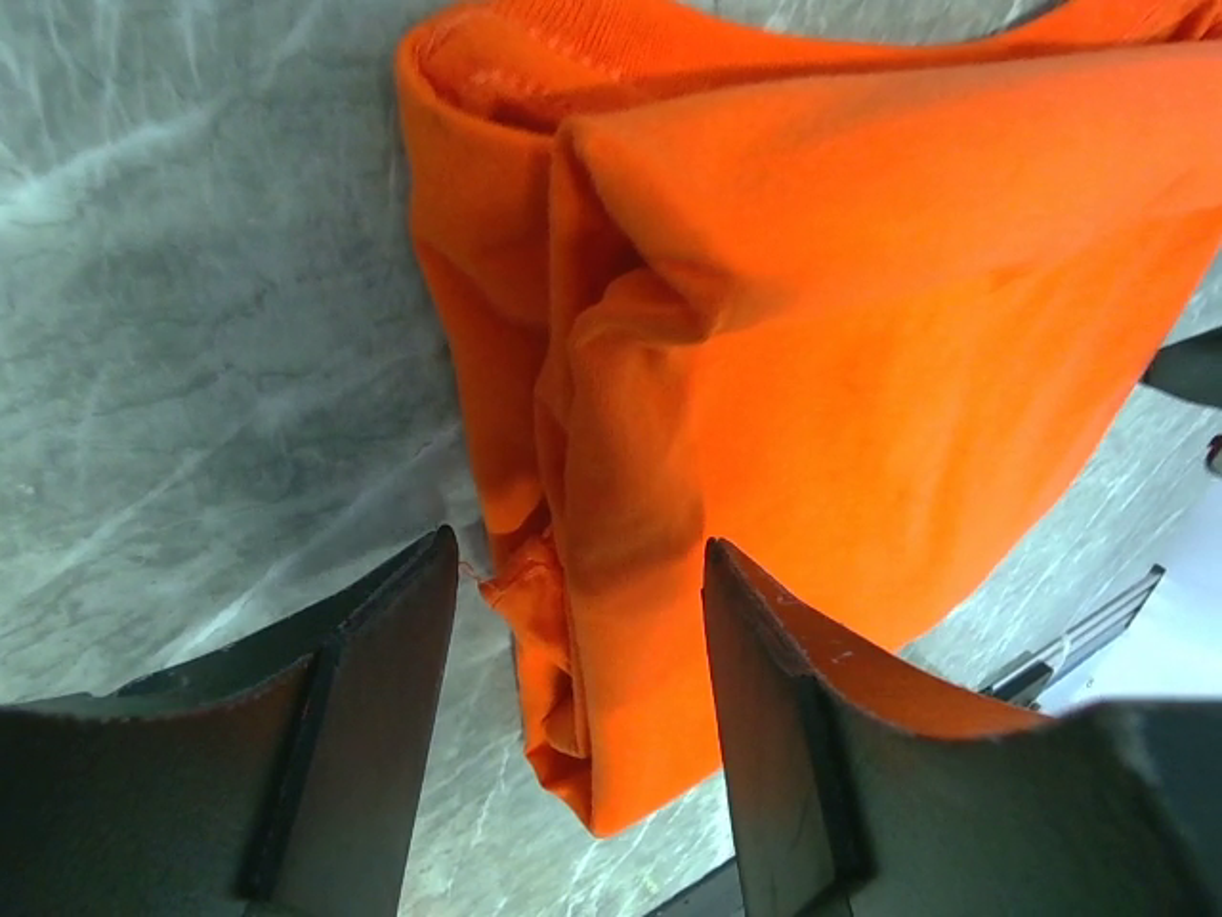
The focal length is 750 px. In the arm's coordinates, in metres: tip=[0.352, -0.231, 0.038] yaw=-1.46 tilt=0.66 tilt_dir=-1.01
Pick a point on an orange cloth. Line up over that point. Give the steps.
Orange cloth: pixel (625, 199)
Where the gripper would land: (578, 552)
Error right in the picture ≈ 0.003 m
Error up in the picture ≈ 0.071 m
Picture right, in the arm's axes = (cos(yaw), sin(yaw)) = (cos(-1.46), sin(-1.46)) = (0.111, -0.994)
Picture up, in the arm's axes = (-sin(yaw), cos(yaw)) = (0.994, 0.111)
Move = error right × picture right + error up × picture up = 0.003 × (0.111, -0.994) + 0.071 × (0.994, 0.111) = (0.071, 0.005) m
Goal = tip + move = (0.352, -0.231) + (0.071, 0.005) = (0.423, -0.226) m
Distance to move = √(0.071² + 0.005²) = 0.071 m
Lined up to begin with (within 0.02 m)? 0.071 ≥ 0.02, so no
